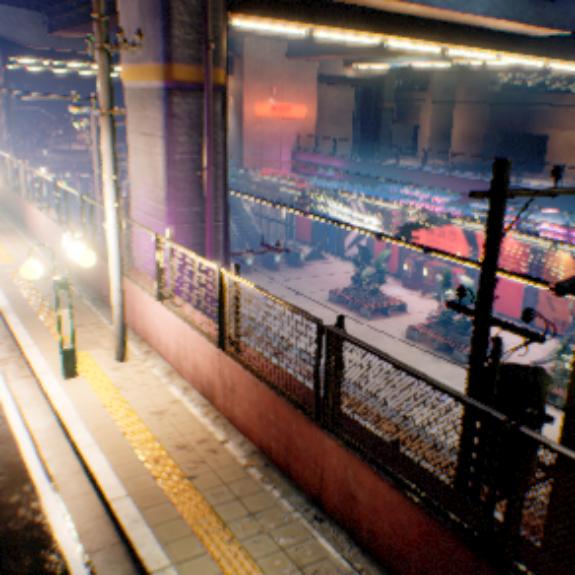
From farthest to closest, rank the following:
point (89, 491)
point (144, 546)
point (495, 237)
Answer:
point (89, 491) → point (495, 237) → point (144, 546)

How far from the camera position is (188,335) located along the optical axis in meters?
10.1

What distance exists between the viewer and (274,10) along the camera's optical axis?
15952mm

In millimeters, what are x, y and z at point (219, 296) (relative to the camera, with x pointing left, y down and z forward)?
(894, 139, 8742)

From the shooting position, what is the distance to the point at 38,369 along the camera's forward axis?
35.8 ft

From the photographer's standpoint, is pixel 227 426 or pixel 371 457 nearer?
pixel 371 457

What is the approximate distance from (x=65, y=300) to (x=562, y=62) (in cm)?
1792

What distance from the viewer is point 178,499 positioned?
731 centimetres

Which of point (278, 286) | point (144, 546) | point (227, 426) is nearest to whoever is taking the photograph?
point (144, 546)

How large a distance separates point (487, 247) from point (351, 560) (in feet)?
12.4

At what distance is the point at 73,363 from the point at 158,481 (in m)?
3.57

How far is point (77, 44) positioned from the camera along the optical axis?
42.5m

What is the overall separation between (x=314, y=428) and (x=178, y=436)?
254cm

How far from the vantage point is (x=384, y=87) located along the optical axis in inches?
2183

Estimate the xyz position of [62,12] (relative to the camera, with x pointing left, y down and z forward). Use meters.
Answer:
(12.65, -15.57, 38.31)

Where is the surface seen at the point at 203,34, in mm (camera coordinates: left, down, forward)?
(1737, -5430, 14170)

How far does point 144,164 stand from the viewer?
52.8ft

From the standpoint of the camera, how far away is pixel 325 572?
20.0ft

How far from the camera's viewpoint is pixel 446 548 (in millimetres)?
5240

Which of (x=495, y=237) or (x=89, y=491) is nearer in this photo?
(x=495, y=237)

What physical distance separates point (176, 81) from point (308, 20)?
432cm

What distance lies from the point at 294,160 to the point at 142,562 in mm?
46877

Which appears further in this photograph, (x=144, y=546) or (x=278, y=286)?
(x=278, y=286)
